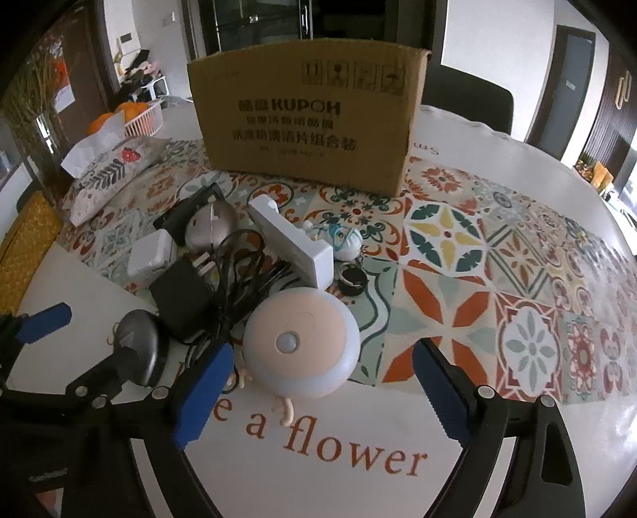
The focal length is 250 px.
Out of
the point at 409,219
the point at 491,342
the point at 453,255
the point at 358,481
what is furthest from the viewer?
the point at 409,219

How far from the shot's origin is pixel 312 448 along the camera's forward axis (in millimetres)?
123

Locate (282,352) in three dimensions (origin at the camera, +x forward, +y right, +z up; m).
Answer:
(0.127, -0.021, -0.042)

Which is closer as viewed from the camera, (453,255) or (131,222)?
(453,255)

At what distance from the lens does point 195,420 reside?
67 millimetres

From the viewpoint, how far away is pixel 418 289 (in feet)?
0.598

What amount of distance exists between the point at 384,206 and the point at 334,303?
0.136m

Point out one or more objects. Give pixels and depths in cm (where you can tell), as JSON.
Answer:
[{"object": "black ring", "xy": [350, 281]}, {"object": "patterned cloth", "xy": [477, 247], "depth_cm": 20.5}, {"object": "small figure keychain", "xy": [346, 238], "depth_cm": 17.8}, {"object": "pink round sensor light", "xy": [301, 342], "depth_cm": 12.9}]

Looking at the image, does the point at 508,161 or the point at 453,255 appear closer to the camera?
the point at 453,255

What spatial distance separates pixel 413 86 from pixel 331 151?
9.8cm

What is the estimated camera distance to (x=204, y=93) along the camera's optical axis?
179 mm

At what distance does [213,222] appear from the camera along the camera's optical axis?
18.8 centimetres

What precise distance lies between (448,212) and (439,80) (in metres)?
0.614

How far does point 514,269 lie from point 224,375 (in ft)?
0.846

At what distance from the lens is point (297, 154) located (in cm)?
22.1

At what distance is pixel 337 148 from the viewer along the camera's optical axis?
20.4cm

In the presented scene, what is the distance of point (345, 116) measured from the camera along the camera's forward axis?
0.175 metres

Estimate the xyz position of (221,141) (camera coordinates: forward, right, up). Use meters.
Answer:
(0.233, -0.115, 0.152)
